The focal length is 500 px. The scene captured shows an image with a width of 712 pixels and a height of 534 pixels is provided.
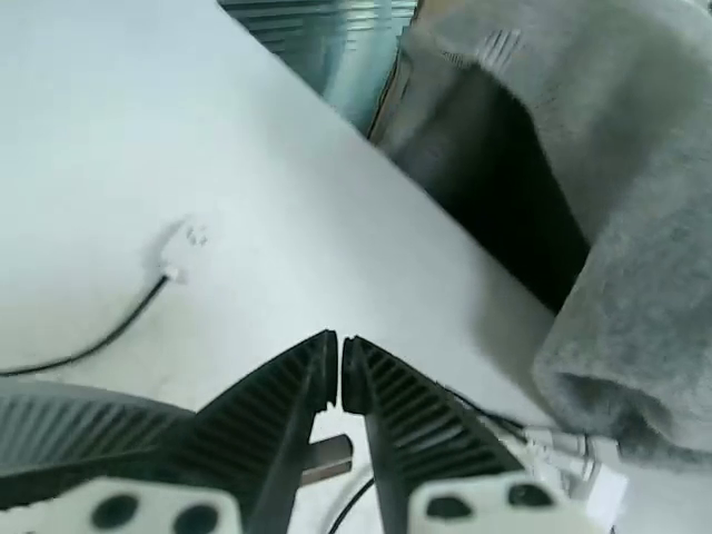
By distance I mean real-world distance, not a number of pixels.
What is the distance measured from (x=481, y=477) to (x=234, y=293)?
1.008ft

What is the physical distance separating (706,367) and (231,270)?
301mm

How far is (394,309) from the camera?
0.408 metres

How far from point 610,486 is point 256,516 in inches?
12.82

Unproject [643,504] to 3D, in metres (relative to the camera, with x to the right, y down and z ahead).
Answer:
(0.217, 0.180, 0.374)

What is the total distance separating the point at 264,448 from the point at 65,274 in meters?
0.305

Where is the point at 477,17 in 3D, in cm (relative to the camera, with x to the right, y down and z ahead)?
(8.4, -16.0, 33.3)

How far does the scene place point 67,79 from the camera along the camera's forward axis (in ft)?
1.472

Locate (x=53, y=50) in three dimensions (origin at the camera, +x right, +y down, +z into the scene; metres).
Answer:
(-0.272, -0.193, 0.465)

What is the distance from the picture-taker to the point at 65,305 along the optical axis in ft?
1.062

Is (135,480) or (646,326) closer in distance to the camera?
(135,480)

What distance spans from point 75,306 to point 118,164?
13.6 cm

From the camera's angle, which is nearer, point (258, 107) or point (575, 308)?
point (575, 308)

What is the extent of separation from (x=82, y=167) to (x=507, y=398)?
1.230ft

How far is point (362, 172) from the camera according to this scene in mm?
500

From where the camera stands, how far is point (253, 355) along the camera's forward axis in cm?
34.4

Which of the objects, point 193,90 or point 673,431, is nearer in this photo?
point 673,431

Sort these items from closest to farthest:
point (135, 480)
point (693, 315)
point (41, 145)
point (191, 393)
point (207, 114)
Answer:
point (135, 480) < point (693, 315) < point (191, 393) < point (41, 145) < point (207, 114)

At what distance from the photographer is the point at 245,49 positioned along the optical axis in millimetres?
564

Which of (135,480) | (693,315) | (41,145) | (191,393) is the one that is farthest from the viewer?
(41,145)

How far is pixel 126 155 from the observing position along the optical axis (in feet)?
1.369

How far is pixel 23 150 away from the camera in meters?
0.387

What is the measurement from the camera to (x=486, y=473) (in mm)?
84
